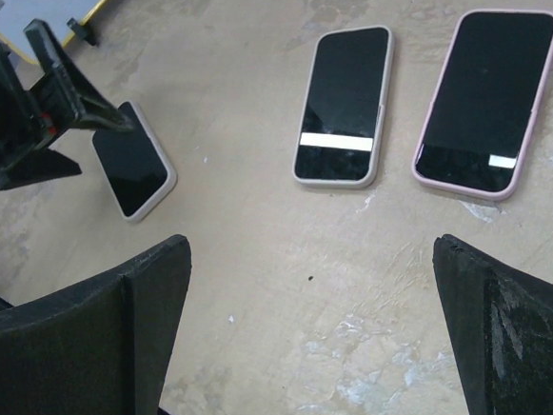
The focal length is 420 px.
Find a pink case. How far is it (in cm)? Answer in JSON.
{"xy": [488, 103], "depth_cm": 30.4}
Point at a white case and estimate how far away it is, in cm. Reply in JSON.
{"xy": [345, 107], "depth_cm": 35.8}
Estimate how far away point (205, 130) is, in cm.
44.0
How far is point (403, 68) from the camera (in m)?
0.358
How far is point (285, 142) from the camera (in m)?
0.390
